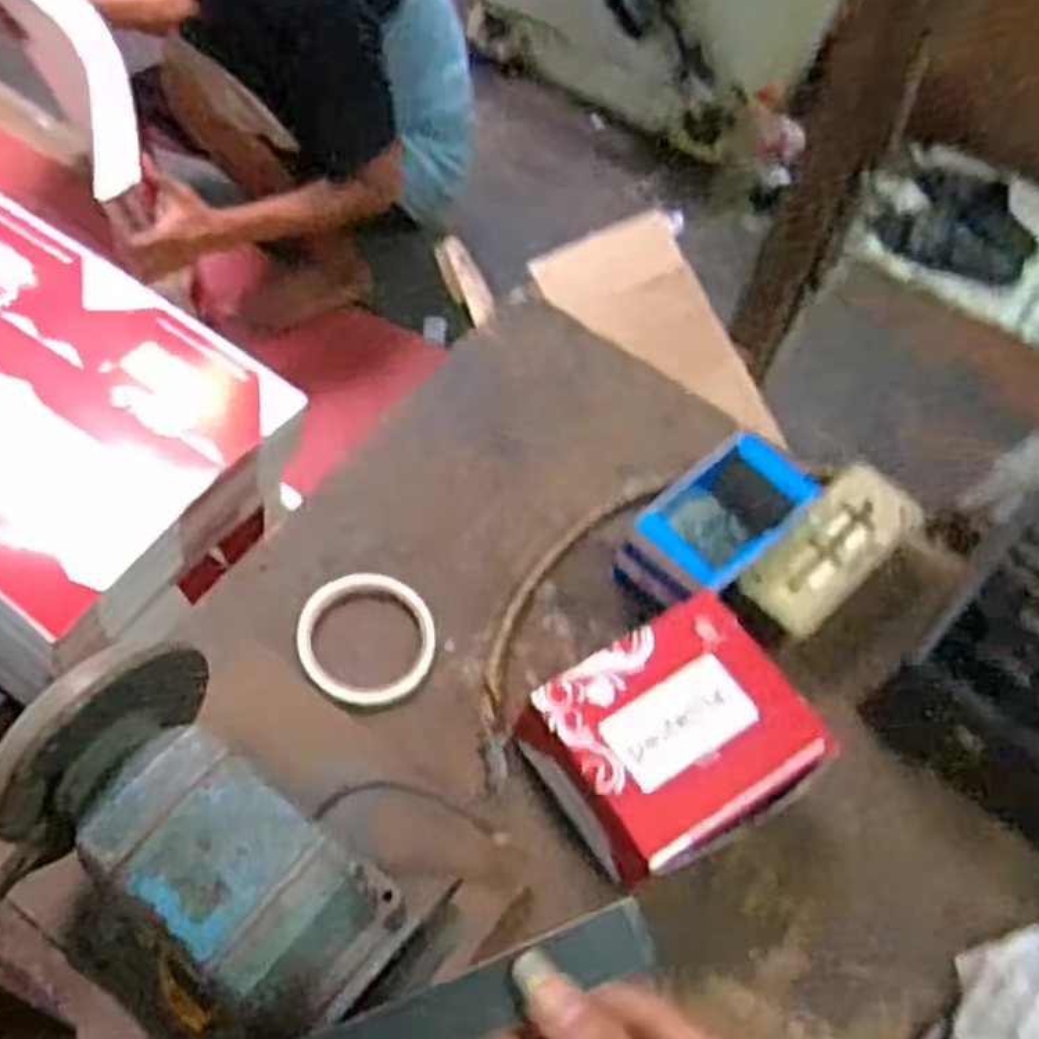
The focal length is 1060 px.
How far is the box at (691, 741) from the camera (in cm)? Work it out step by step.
Endpoints: (563, 815), (775, 662)
Physical size ~ 16.1 cm
Apparent size = sqrt((775 - 563)**2 + (815 - 662)**2) = 261 px
Depth = focal length * physical size / apparent size = 1060 * 16.1 / 261 = 65.4 cm
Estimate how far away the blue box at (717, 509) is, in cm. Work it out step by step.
Endpoints: (778, 449), (641, 596)
Physical size ~ 13.9 cm
Apparent size = sqrt((778 - 641)**2 + (596 - 449)**2) = 201 px
Depth = focal length * physical size / apparent size = 1060 * 13.9 / 201 = 73.3 cm
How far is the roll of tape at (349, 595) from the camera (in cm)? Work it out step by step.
Endpoints: (294, 642), (437, 642)
Physical size ~ 9.7 cm
Apparent size = 437 - 294 = 143 px
Depth = focal length * physical size / apparent size = 1060 * 9.7 / 143 = 71.9 cm
